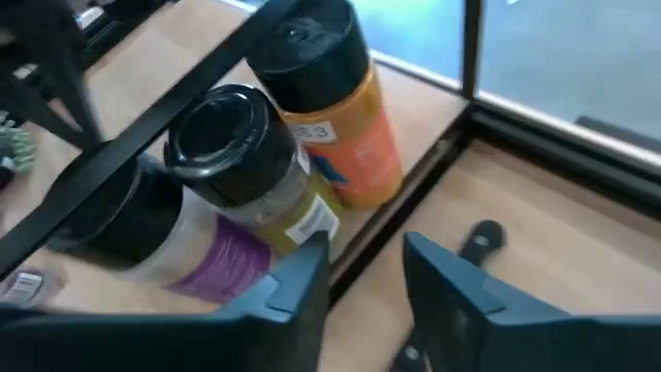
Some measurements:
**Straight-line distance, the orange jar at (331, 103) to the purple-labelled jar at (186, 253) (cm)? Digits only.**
8.0

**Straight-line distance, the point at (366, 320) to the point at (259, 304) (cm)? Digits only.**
17.0

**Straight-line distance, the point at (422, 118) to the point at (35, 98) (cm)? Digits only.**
22.1

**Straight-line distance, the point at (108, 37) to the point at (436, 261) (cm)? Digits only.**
61.8

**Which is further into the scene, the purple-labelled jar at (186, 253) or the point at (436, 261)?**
purple-labelled jar at (186, 253)

